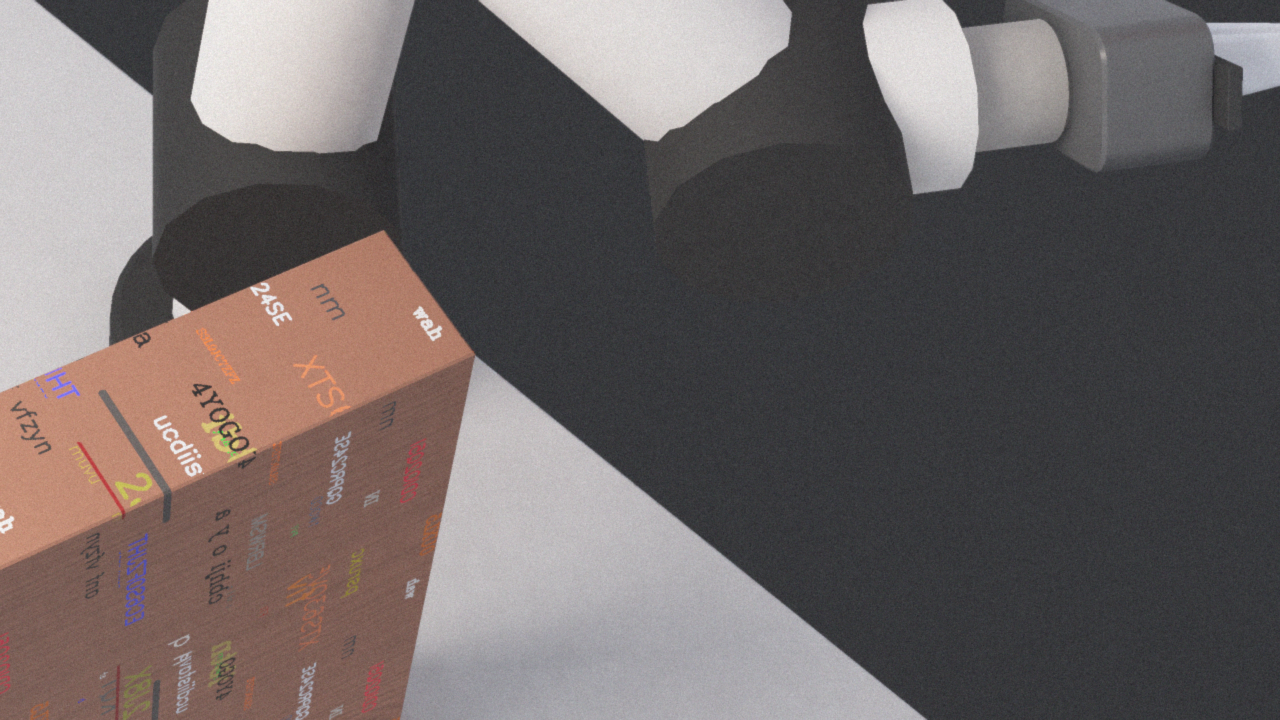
What distance is pixel [922, 9] from the camera at (cm)?
Seen from the camera, pixel [922, 9] lies at a depth of 107 centimeters.

What distance is pixel [581, 375] from the camera at (cm)?
Seen from the camera, pixel [581, 375] lies at a depth of 239 centimeters.

What distance is pixel [1061, 480] from the camera at (cm)?
Seen from the camera, pixel [1061, 480] lies at a depth of 241 centimeters.

What distance is pixel [897, 183] from the camera at (cm)?
Seen from the camera, pixel [897, 183] lies at a depth of 103 centimeters.

What distance is pixel [927, 294] from the camera at (cm)?
Seen from the camera, pixel [927, 294] lies at a depth of 250 centimeters.

What distance is pixel [260, 269] from the camera at (cm)?
Seen from the camera, pixel [260, 269] lies at a depth of 110 centimeters.

Can you tell how far pixel [831, 370] is from the camera (cm)?
Pixel [831, 370] sits 243 centimeters from the camera.

